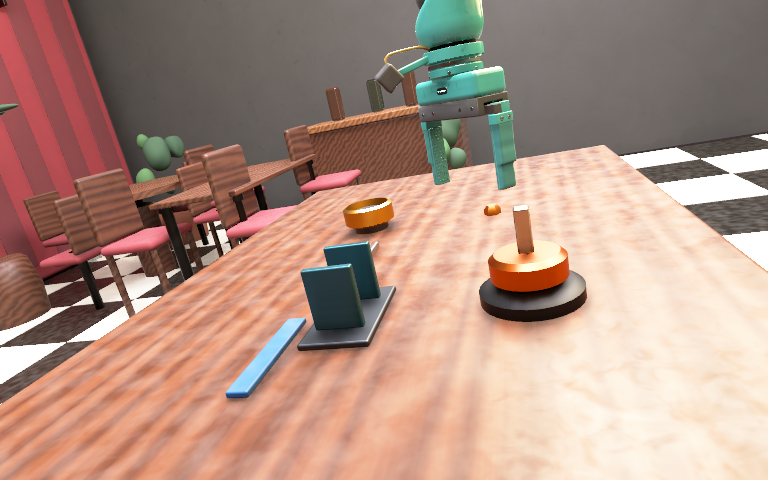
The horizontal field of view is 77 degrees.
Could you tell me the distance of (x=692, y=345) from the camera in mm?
478

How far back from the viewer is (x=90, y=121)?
538.4 cm

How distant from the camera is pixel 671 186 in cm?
356.5

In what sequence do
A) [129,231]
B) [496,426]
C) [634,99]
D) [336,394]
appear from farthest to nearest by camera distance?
[634,99]
[129,231]
[336,394]
[496,426]

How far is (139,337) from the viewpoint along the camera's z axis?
0.795 metres

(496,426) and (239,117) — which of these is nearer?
(496,426)

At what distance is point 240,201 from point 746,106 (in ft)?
15.397

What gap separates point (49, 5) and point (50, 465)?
6.152m

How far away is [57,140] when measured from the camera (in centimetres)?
497.4

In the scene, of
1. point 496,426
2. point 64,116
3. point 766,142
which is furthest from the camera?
point 64,116

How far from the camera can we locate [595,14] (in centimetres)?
460.1

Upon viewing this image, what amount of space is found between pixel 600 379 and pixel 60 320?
401.7 cm

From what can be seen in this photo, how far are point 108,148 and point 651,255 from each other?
612.9cm

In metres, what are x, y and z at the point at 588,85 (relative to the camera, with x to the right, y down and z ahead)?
(2.025, -1.530, 4.811)

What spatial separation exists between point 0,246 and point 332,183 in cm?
311.1

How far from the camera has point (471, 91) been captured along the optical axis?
1.716 feet

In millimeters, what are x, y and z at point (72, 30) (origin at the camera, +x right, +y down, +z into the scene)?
(-3400, -2286, 5303)

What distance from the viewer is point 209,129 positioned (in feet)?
19.353

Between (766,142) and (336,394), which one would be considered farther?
(766,142)

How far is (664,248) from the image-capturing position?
2.316ft

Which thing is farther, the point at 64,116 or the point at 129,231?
the point at 64,116

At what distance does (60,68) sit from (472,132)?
14.458 feet

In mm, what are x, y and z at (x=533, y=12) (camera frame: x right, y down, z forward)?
(1450, -2206, 4712)
